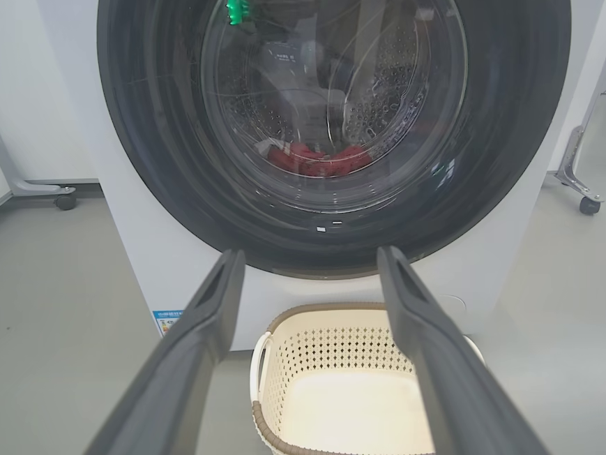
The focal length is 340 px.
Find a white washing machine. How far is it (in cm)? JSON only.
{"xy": [328, 84], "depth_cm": 44.0}
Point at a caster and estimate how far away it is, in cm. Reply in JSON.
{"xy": [588, 208], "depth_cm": 99.3}
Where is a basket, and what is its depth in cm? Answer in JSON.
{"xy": [335, 389], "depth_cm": 53.2}
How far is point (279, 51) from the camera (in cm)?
40.7
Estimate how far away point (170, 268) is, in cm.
47.4
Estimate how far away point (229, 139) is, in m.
0.412
